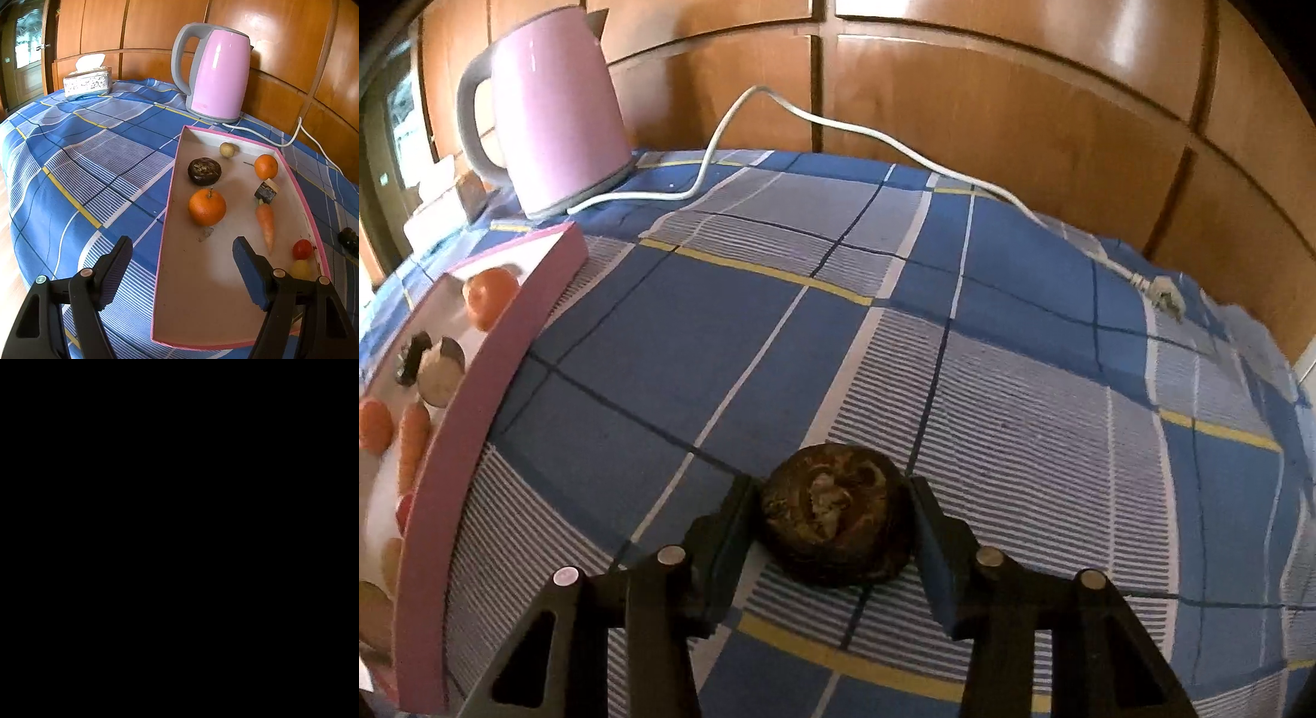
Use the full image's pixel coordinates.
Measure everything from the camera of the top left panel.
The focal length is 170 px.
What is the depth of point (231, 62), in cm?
27.7
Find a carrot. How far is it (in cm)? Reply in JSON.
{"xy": [266, 220], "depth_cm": 18.2}
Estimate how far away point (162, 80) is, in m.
0.57
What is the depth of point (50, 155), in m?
0.23
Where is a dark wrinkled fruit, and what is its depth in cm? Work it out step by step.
Pixel: (204, 171)
Opposite edges: (188, 173), (221, 170)
Span in pixels = √((221 − 188)² + (173 − 170)²) = 33 px
Real span ≈ 4.4 cm
Depth = focal length × real span / span in pixels = 170 × 4.4 / 33 = 22.7 cm
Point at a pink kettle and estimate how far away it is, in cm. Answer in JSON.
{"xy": [214, 74], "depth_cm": 30.2}
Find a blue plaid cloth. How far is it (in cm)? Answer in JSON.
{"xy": [95, 154], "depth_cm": 24.5}
